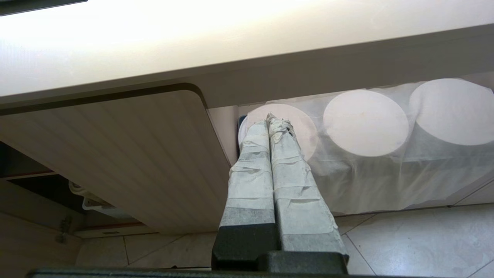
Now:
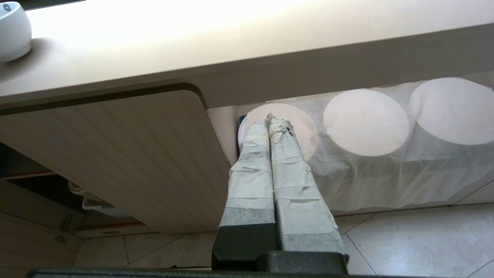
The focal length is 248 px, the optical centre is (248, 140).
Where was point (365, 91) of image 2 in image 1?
[364, 91]
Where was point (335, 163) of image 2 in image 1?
[334, 163]
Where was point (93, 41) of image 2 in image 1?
[94, 42]
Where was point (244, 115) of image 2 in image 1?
[244, 115]
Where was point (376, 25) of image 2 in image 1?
[375, 26]
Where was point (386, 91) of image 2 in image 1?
[386, 92]
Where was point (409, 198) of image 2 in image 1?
[409, 198]
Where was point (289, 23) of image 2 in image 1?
[289, 24]
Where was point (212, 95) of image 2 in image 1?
[213, 95]
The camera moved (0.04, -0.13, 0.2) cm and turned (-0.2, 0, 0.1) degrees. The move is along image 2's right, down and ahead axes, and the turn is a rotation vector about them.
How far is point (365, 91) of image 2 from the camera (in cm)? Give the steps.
Same point in image 1: (364, 91)
Lens distortion: small
Corrected for the turn = (364, 91) rotated by (0.2, 0, -0.1) degrees = (364, 90)
Parallax in x = 364 - 365 = -1 px, too small to triangulate
Depth ≈ 82.3 cm
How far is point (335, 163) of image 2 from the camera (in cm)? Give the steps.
Same point in image 1: (334, 163)
Lens distortion: small
Corrected for the turn = (334, 163) rotated by (0.2, 0, -0.1) degrees = (334, 162)
Parallax in x = 334 - 335 = -1 px, too small to triangulate
Depth ≈ 72.9 cm
